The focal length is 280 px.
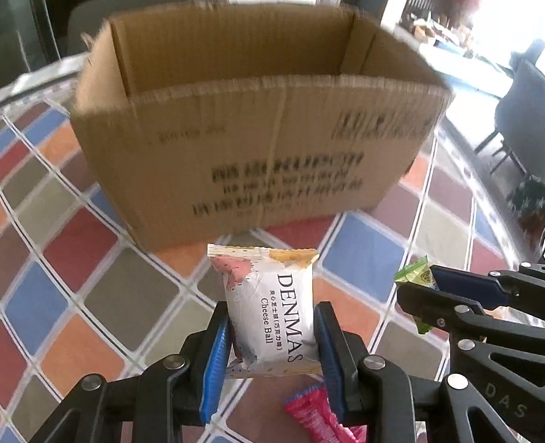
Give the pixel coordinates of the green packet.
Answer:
(414, 272)

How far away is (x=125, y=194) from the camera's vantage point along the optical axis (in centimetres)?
15.0

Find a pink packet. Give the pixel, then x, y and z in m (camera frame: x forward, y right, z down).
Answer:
(325, 429), at (0.155, 0.037, 0.143)

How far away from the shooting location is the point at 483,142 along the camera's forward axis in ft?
3.88

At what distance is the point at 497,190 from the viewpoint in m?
0.33

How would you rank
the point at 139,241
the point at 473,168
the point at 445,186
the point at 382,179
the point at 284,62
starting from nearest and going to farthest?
the point at 139,241, the point at 382,179, the point at 284,62, the point at 445,186, the point at 473,168

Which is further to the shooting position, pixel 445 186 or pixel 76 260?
pixel 445 186

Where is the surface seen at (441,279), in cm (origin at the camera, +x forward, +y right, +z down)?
(15.6, 10.8, 3.6)

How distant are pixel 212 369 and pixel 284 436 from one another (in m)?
0.14

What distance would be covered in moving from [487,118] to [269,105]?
2861 millimetres

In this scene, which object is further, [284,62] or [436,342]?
[284,62]

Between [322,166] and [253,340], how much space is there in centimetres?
12.5

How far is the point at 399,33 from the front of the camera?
71.24 inches

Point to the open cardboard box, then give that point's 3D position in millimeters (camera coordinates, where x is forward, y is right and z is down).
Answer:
[258, 141], at (148, -7, -43)

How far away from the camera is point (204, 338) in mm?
88

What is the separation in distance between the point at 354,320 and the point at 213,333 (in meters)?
0.16

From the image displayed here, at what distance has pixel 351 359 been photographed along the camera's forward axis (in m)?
0.08

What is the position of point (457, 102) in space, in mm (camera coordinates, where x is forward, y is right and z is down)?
(1947, 1616, -1070)

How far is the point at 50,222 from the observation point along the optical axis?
227mm

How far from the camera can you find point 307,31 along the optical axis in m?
0.23
